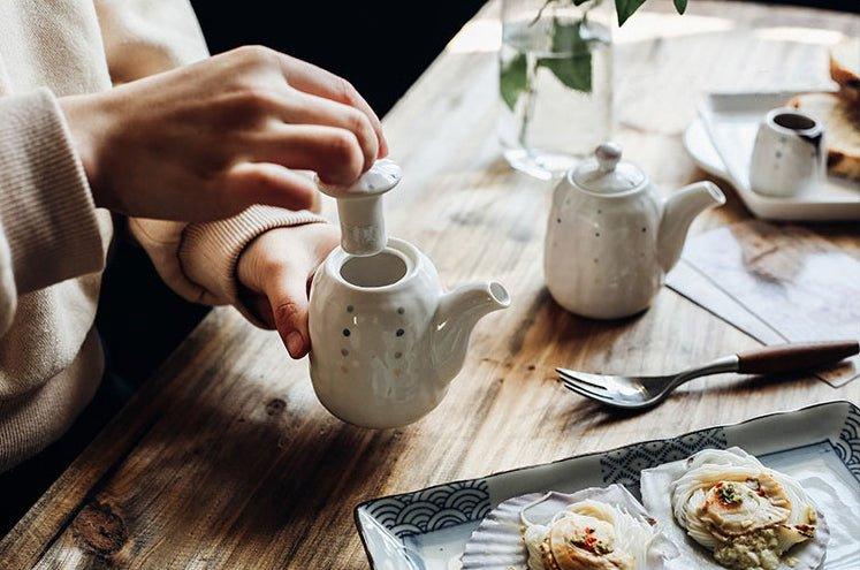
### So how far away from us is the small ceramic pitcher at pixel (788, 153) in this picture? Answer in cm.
about 90.3 centimetres

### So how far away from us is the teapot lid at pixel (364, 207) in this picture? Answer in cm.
about 67.8 centimetres

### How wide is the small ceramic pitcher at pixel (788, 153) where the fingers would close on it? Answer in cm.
about 4.7 centimetres

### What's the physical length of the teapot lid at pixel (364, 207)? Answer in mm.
about 46 millimetres

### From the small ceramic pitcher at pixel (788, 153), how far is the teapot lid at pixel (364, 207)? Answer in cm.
about 34.5 centimetres

